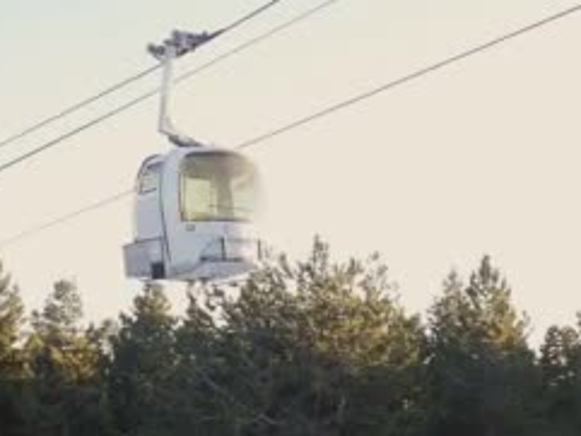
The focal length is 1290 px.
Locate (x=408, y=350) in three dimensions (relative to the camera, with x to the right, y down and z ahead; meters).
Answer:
(3.39, 3.81, 36.88)

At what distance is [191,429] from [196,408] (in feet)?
2.03

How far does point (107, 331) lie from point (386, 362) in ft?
117

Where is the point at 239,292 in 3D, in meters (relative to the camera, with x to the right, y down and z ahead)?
(-1.46, 2.16, 37.07)

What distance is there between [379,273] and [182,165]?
17.6 m

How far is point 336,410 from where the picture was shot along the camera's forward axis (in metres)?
35.4

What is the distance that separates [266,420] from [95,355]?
23656 millimetres

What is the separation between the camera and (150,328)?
190 feet

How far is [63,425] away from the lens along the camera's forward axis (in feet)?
170

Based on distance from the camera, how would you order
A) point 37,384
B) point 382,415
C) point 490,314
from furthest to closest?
point 37,384
point 490,314
point 382,415

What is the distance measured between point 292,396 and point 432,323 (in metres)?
10.7

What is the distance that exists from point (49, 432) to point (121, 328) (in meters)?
10.7

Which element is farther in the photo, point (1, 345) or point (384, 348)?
point (1, 345)

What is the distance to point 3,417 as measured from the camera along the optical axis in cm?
5522

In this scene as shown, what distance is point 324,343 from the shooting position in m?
34.8

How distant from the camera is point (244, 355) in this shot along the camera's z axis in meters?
34.8

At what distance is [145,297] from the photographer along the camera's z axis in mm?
59455

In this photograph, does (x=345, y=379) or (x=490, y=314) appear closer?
(x=345, y=379)

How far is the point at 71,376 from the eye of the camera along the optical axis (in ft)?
173

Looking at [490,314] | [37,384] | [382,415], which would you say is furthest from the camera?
[37,384]

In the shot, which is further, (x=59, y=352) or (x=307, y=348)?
(x=59, y=352)

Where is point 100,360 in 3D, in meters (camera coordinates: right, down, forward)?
(-8.69, 6.50, 58.60)

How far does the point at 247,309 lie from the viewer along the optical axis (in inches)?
1428
